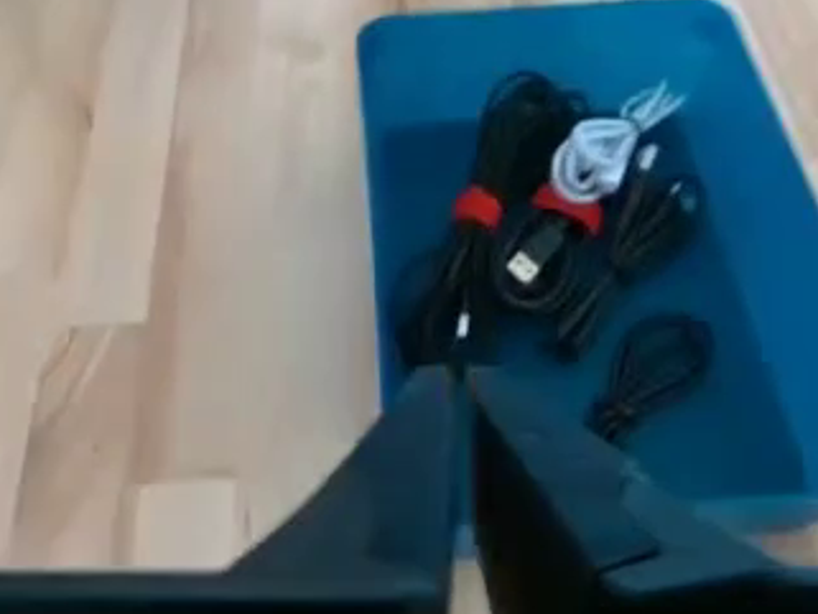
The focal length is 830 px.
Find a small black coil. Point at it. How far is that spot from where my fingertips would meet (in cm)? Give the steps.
Where the fingertips would meet: pixel (474, 396), depth ≈ 10.9 cm
Small black coil: pixel (651, 375), depth ≈ 37.1 cm
Ahead = object depth - fingertip depth = 37.1 - 10.9 = 26.2 cm
Right of the fingertips ≈ 10.5 cm
Down from the fingertips ≈ 3.5 cm
Total distance = √(ahead² + right² + down²) = √(26.2² + 10.5² + 3.5²) = 28.4 cm
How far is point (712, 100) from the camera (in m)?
0.427
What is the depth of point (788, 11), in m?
0.508
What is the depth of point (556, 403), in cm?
36.6
